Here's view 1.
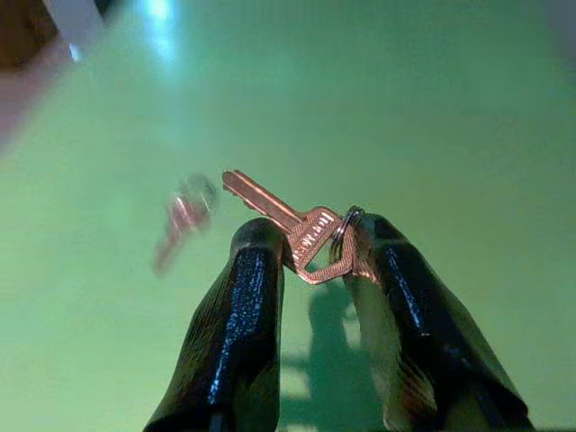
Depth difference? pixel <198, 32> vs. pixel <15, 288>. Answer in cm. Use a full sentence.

Measured from the camera, pixel <198, 32> sits behind pixel <15, 288> by 14.7 cm.

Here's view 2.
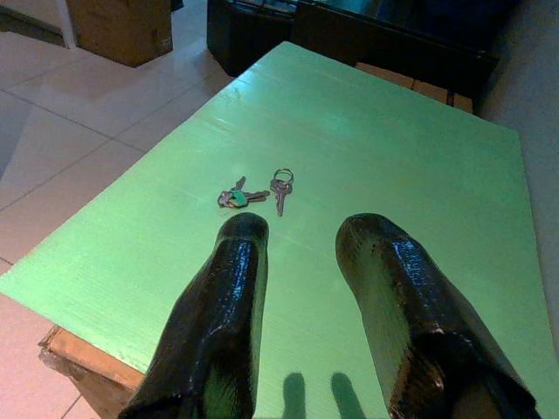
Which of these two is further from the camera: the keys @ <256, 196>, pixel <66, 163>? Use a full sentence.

When the keys @ <256, 196> and pixel <66, 163> are compared by camera distance, the farther is pixel <66, 163>.

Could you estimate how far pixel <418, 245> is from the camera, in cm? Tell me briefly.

The camera is separated from pixel <418, 245> by 7.8 cm.

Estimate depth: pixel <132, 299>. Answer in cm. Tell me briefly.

The photo places pixel <132, 299> at a depth of 27.3 cm.

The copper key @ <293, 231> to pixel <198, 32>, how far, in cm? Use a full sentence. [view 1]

The distance from the copper key @ <293, 231> to pixel <198, 32> is 28.9 cm.

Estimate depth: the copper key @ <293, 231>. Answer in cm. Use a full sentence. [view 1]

From where the picture was taken, the copper key @ <293, 231> is about 10.7 cm away.

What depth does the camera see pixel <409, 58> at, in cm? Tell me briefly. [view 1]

Pixel <409, 58> lies at roughly 30.0 cm from the camera.

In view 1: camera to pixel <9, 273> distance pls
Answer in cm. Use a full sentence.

The estimated depth of pixel <9, 273> from the camera is 18.4 cm.

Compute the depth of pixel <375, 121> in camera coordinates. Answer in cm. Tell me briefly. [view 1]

The z-distance from the camera to pixel <375, 121> is 25.2 cm.

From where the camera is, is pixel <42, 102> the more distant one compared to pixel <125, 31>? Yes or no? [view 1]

no

